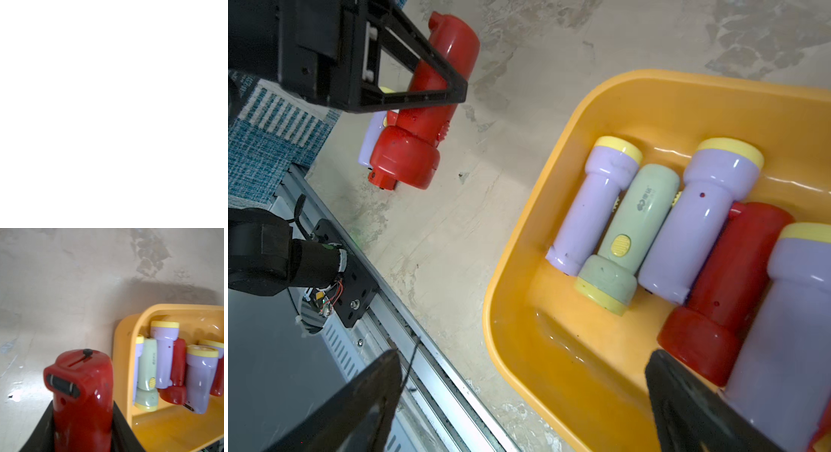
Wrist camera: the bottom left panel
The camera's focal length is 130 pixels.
From the viewpoint of this photo, the red flashlight @ (81, 383) is 54 mm away.
By my estimate, the yellow-orange storage box @ (124, 363) is 189 mm from the camera.
Between the point at (43, 354) and the point at (177, 374), the one lying at greater depth is the point at (177, 374).
Between the point at (120, 271) and the point at (188, 351), the one that lies farther from the camera is the point at (188, 351).
The camera is separated from the point at (147, 281) by 267 mm.
Relative to the camera, the point at (130, 280) sits at a depth of 247 mm.
Taking depth into account, the red flashlight @ (81, 383) and the yellow-orange storage box @ (124, 363) are 139 mm apart.
The z-distance from the camera to the point at (121, 254) is 230 mm.
